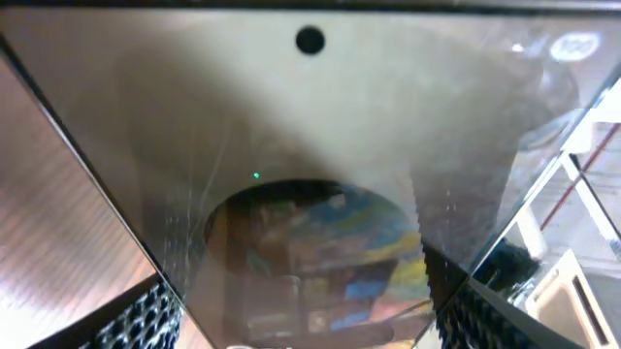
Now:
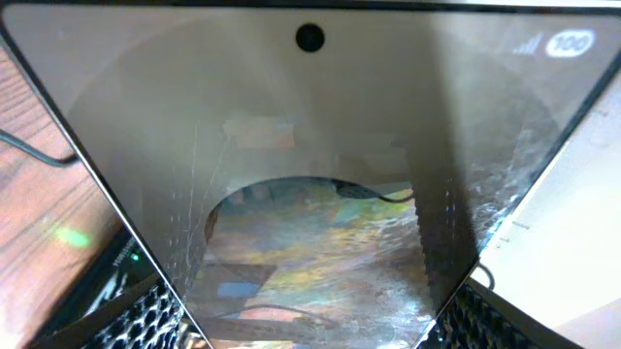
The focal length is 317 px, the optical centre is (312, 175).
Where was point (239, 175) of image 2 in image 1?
moved
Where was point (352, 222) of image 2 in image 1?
moved
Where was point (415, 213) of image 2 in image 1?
moved
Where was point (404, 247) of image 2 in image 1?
moved
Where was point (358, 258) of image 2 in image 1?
moved
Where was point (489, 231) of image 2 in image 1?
moved
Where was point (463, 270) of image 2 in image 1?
on the gripper
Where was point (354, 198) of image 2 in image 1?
moved
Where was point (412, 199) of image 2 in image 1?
moved
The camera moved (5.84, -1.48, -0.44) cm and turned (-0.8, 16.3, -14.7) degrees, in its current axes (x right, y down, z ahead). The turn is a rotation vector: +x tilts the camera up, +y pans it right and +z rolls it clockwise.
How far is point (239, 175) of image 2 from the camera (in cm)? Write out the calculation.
Same point in image 1: it moved, so can't triangulate
Depth ≈ 6.0 cm
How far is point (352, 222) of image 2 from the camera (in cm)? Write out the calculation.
Same point in image 1: it moved, so can't triangulate
Depth ≈ 6.7 cm
